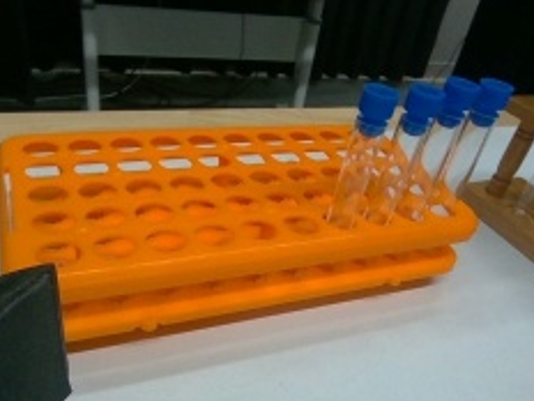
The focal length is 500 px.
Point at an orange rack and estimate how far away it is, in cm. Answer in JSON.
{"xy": [171, 215], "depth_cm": 24.0}
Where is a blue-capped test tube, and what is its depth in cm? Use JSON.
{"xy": [422, 100], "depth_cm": 22.0}
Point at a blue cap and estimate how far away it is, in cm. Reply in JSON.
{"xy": [378, 97], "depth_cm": 21.3}
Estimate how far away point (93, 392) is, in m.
0.212
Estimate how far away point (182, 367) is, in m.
0.230
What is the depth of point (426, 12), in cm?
243.1
